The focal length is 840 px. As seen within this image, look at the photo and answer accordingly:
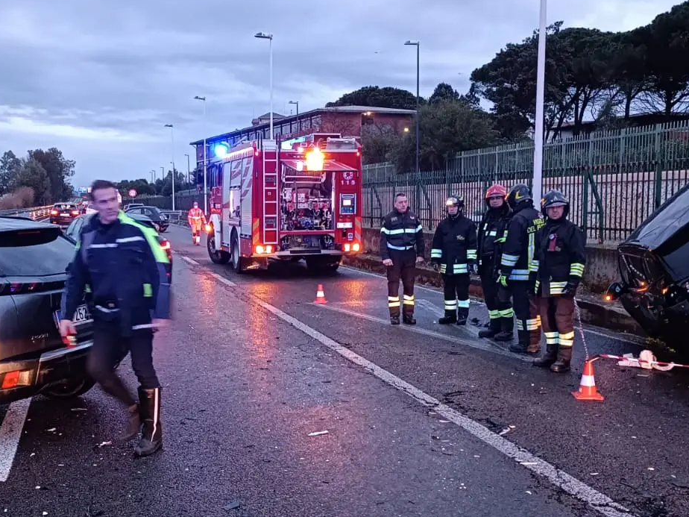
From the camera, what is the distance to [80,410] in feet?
22.4

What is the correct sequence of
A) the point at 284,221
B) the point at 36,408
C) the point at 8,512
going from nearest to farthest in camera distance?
the point at 8,512, the point at 36,408, the point at 284,221

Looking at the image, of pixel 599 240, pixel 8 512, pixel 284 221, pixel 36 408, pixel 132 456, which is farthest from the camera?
pixel 284 221

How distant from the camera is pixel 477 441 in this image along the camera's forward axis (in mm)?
6032

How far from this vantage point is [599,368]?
8731 millimetres

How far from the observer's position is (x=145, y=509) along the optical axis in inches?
181

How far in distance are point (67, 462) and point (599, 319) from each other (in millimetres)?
8388

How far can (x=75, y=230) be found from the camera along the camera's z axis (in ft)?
51.7

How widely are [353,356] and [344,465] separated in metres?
3.71

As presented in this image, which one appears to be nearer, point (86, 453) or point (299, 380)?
point (86, 453)

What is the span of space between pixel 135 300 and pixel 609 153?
11338mm

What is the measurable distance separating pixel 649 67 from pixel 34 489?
47.5 m

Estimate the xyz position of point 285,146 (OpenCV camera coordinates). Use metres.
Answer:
(-1.32, -2.44, 18.64)

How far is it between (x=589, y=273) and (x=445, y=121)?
23903 mm

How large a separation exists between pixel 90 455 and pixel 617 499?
3.35 metres

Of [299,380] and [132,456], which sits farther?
[299,380]

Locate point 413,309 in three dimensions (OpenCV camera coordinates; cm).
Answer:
(94, 72, 1178)

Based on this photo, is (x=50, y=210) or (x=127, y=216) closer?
(x=127, y=216)

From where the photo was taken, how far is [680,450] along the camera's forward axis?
5905 mm

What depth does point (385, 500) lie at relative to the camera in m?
4.83

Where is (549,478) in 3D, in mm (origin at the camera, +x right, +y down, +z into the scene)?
(1243, 1349, 5259)

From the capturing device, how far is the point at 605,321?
11.8 m

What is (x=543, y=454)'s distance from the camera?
5749mm
